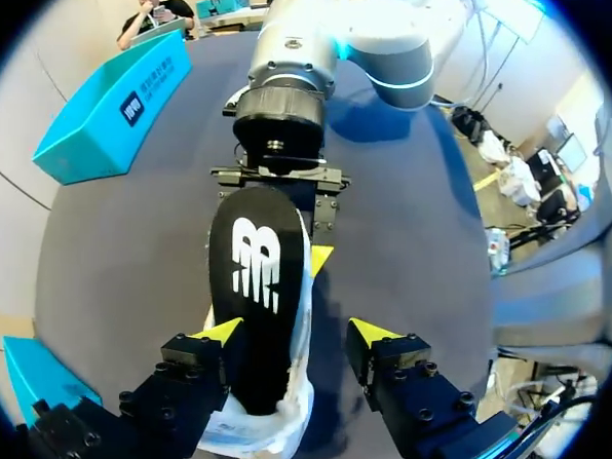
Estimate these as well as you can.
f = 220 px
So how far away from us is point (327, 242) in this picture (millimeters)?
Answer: 201 mm.
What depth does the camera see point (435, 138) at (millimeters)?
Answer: 355 mm.
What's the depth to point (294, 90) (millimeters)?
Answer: 123 mm.
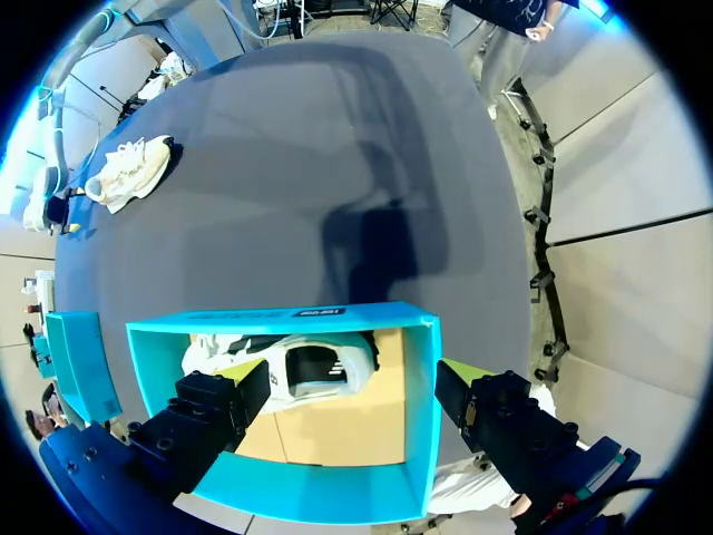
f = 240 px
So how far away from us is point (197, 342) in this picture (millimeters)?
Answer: 251 mm.
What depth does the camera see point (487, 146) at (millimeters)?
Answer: 338 mm.
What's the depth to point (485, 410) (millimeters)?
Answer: 59 mm.
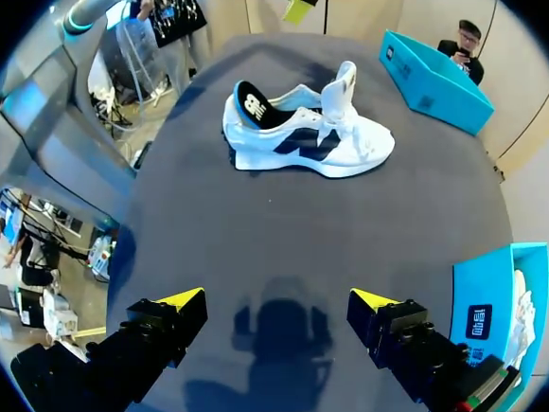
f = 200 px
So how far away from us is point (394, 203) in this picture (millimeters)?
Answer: 298 mm.
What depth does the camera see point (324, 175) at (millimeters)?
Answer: 326 mm.
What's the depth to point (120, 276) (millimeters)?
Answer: 275 mm.
